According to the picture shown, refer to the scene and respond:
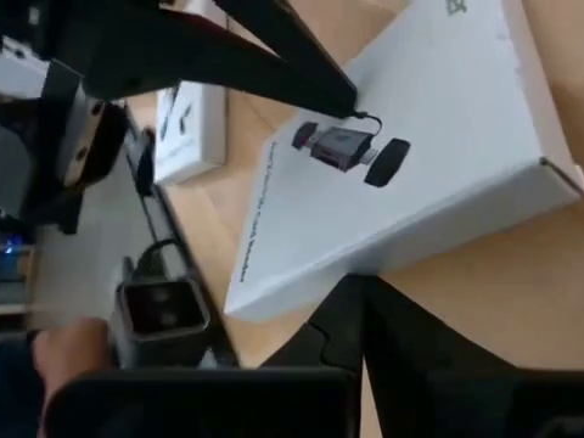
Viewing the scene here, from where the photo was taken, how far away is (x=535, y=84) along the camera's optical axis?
3.27 inches

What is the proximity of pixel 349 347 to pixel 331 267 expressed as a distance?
0.147 feet

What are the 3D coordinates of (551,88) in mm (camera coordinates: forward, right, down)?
(107, 74, -37)

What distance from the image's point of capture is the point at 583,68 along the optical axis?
101 mm

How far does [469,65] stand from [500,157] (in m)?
0.033

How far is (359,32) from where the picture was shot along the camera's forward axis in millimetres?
174

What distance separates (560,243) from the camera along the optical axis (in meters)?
0.101

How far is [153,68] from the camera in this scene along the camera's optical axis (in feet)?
0.412

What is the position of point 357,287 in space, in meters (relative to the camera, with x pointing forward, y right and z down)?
(0.093, 0.016, 0.016)

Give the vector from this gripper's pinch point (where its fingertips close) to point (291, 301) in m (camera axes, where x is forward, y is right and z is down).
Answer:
(0.019, -0.018, 0.007)

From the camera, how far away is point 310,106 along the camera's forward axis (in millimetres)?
137

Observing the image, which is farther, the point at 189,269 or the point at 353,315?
the point at 189,269

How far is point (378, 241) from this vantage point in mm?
97

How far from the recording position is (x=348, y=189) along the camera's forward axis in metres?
0.116

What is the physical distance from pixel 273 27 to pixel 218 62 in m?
0.020

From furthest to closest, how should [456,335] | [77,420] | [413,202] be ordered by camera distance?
[413,202], [456,335], [77,420]

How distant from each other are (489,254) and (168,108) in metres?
0.261

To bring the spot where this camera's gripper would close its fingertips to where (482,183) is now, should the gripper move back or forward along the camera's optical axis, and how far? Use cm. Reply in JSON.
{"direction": "back", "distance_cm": 3.1}

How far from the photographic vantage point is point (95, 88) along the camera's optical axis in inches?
4.97

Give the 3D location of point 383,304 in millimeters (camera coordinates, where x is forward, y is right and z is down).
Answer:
(82, 20, 18)

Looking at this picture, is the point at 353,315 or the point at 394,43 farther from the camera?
the point at 394,43

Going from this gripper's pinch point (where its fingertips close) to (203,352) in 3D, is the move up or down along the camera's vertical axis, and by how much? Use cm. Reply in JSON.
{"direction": "down", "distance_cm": 6.3}

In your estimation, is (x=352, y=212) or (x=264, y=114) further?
(x=264, y=114)

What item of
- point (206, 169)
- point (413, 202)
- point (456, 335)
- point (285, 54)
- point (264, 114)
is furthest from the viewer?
point (206, 169)

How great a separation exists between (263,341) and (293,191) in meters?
0.095

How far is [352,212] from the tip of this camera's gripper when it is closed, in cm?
2.1

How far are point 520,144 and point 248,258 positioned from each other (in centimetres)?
10.0
